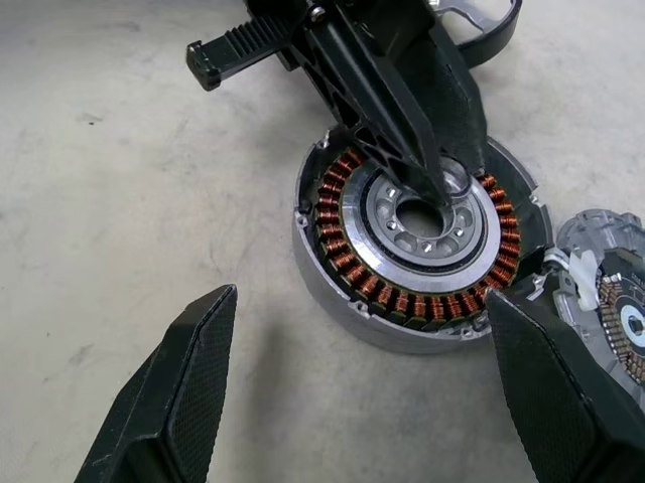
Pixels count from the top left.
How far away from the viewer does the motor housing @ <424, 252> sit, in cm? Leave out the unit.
11
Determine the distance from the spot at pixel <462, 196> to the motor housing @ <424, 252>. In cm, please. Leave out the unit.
2
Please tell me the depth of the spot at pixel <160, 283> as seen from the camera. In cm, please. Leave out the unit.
11
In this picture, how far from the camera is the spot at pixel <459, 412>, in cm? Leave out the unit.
10
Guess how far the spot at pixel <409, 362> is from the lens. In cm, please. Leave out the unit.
11
